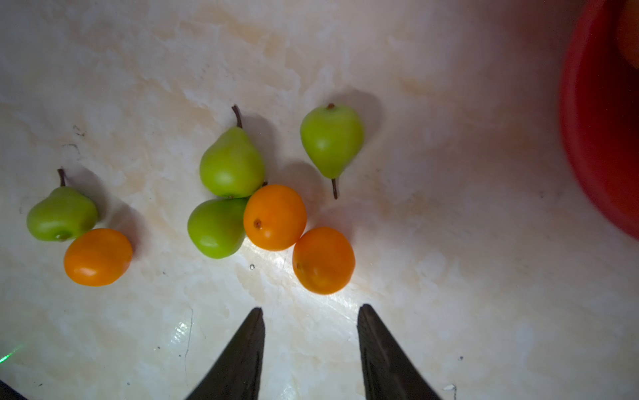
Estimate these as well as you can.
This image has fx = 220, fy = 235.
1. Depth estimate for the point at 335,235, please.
116 millimetres from the camera.
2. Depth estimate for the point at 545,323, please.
126 millimetres from the camera.
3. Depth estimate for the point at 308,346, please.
151 millimetres from the camera.
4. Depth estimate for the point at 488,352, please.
134 millimetres from the camera.
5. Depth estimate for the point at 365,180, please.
128 millimetres from the camera.
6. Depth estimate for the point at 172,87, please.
135 millimetres from the camera.
